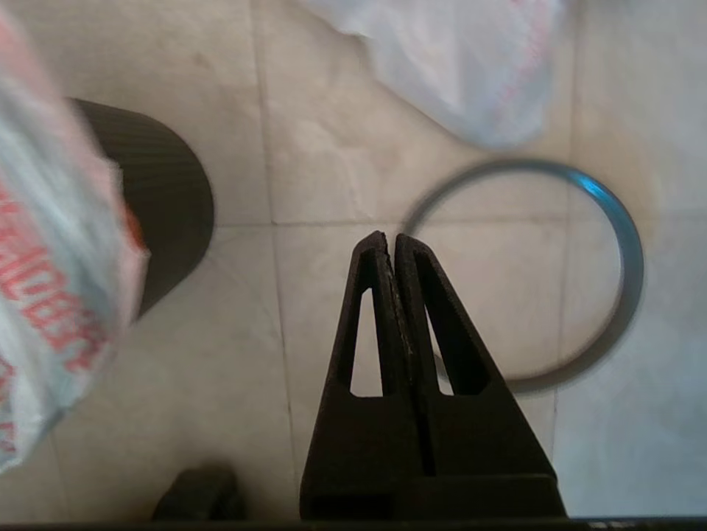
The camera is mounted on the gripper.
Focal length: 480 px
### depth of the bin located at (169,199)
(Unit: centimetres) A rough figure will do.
In this image, the depth of the bin located at (169,199) is roughly 40 cm.

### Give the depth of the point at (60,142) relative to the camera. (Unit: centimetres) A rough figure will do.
From the lens, the point at (60,142) is about 24 cm away.

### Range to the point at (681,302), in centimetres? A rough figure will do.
The camera is separated from the point at (681,302) by 49 cm.

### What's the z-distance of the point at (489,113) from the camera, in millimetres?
Seen from the camera, the point at (489,113) lies at a depth of 397 mm.

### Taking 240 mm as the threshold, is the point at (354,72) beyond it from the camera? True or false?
True

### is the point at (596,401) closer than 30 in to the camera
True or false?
True

